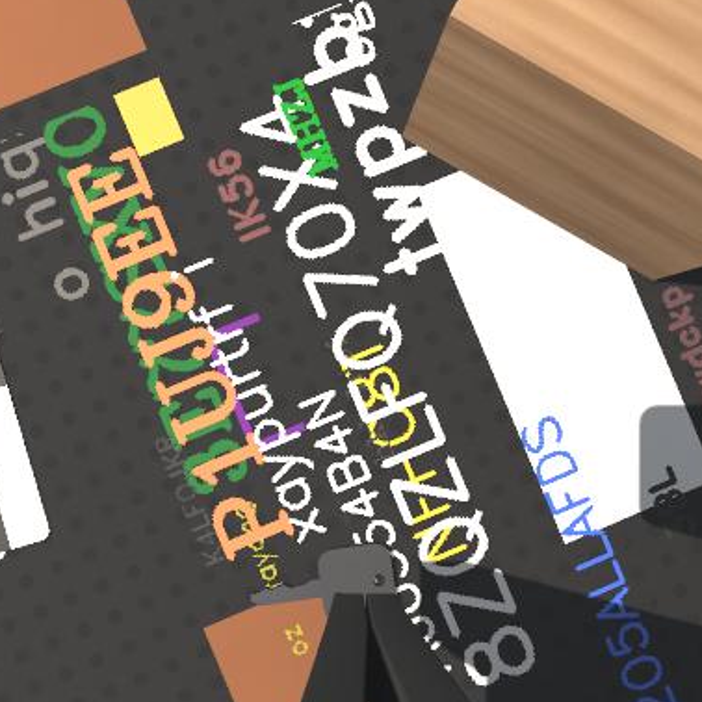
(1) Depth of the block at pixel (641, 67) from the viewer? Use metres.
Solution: Roughly 0.132 metres.
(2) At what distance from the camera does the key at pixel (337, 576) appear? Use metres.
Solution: Roughly 0.181 metres from the viewpoint.
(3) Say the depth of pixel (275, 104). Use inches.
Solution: It's 7.5 inches away.
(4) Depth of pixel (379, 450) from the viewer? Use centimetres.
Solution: Looks like 18.7 centimetres.
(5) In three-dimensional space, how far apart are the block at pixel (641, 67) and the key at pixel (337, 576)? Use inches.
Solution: About 6.3 inches, straight-line.
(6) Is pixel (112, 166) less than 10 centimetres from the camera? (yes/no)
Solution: No
